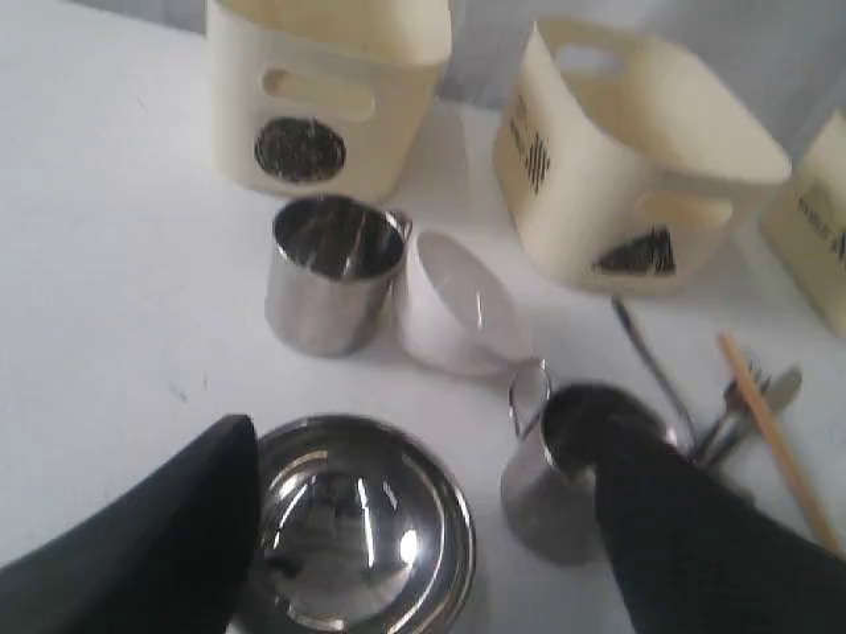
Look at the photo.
Prompt: Work out how far the gripper fingertips are from the steel bowl near [356, 528]. A rough figure will do. Spell it out.
Response: two hundred nine millimetres

